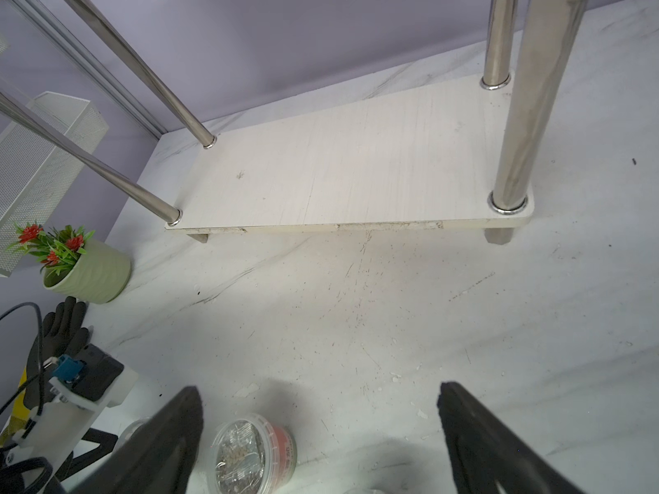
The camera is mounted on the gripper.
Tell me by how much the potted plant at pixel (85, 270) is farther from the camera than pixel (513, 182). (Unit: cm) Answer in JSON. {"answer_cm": 22.5}
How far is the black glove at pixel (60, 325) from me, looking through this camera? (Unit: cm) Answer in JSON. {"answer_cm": 51.1}
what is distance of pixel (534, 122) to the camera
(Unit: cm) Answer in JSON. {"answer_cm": 18.0}
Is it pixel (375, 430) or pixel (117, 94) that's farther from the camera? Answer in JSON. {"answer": "pixel (117, 94)"}
